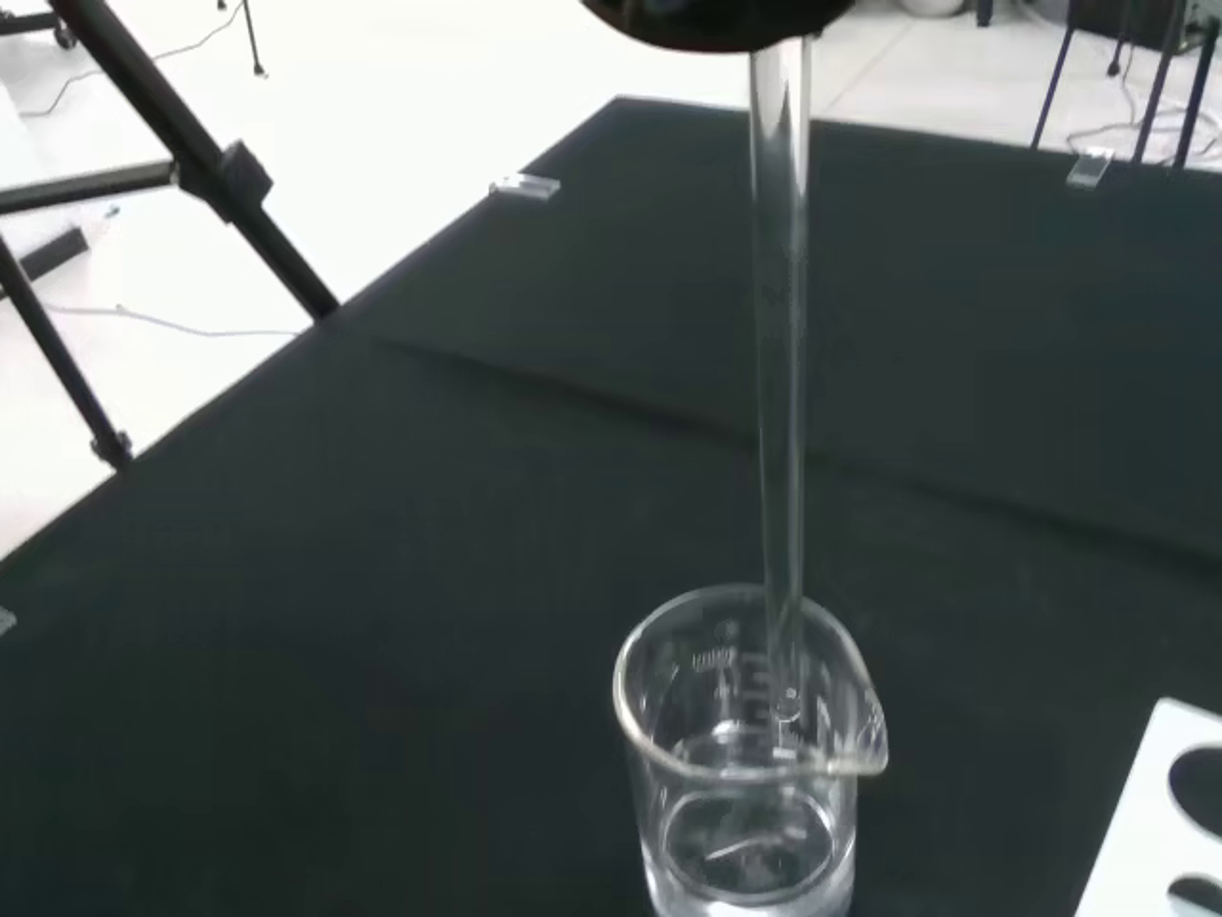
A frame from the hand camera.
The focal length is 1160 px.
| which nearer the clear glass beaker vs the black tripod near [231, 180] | the clear glass beaker |
